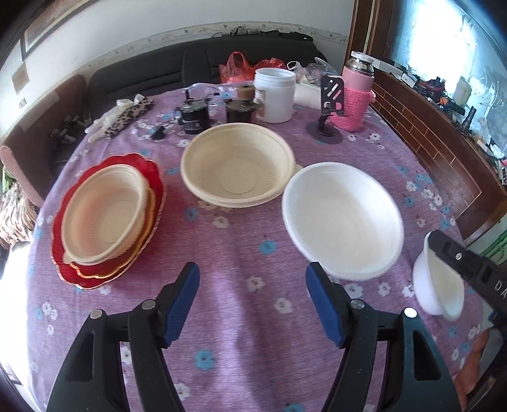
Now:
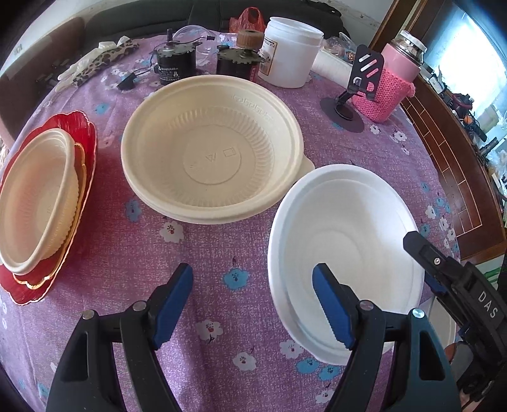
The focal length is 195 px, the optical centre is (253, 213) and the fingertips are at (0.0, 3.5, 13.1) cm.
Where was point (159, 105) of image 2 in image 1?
[198, 147]
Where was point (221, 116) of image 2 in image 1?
[238, 151]
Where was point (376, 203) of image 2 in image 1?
[355, 185]
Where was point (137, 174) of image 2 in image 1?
[198, 189]
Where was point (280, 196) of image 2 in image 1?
[283, 189]
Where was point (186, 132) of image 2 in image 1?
[218, 163]
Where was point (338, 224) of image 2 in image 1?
[331, 205]
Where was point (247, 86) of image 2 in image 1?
[251, 127]
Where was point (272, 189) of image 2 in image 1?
[278, 186]
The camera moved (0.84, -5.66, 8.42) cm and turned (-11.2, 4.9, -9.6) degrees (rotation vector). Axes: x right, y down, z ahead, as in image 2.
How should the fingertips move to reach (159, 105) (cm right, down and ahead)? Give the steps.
Match in image 1: (198, 147)
Lens distortion: too large to triangulate
Depth by eye: about 14.2 cm
Right of the camera: about -8.5 cm
Down from the camera: about -9.8 cm
Offset = (right, down, depth) - fingertips = (-8.5, -9.8, 14.2) - (0.0, 3.5, 13.1) = (-8.5, -13.3, 1.1) cm
Is that point where the fingertips would close? no
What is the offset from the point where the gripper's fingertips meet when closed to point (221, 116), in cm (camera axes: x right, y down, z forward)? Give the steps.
Match in image 1: (238, 151)
Lens distortion: too large to triangulate
Depth by eye: about 18.7 cm
Right of the camera: about -3.4 cm
Down from the camera: about -10.3 cm
Offset = (right, down, depth) - fingertips = (-3.4, -10.3, 18.7) - (0.0, 3.5, 13.1) = (-3.4, -13.8, 5.6) cm
Is that point where the fingertips would close? no
